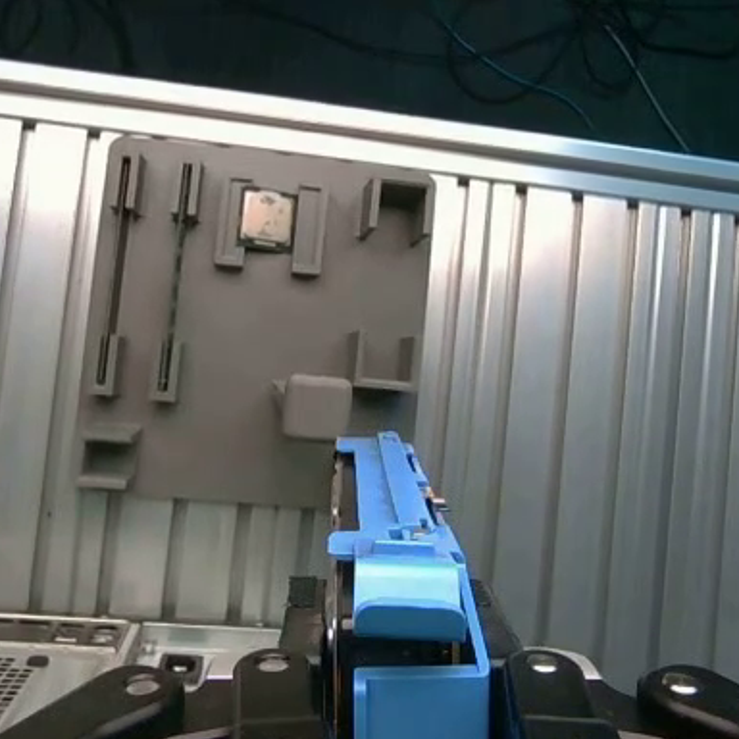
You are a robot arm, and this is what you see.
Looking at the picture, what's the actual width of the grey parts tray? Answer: about 19.9 cm
